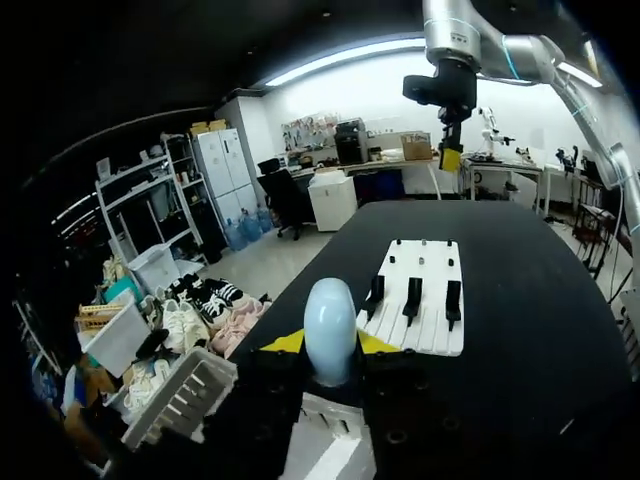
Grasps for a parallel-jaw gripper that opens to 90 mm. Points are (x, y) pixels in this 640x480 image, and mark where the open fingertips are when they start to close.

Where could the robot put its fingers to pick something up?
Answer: [[438, 309], [465, 310]]

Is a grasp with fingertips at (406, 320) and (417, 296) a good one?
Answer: No

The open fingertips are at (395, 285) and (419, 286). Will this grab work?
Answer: No

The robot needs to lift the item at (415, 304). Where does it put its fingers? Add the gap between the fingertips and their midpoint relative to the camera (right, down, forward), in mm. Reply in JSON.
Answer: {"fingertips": [[399, 305], [426, 308]], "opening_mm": 41, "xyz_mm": [115, 80, 286]}

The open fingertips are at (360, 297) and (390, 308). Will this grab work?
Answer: Yes

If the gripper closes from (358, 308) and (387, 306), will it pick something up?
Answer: Yes

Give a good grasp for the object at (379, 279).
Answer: [[362, 300], [387, 304]]

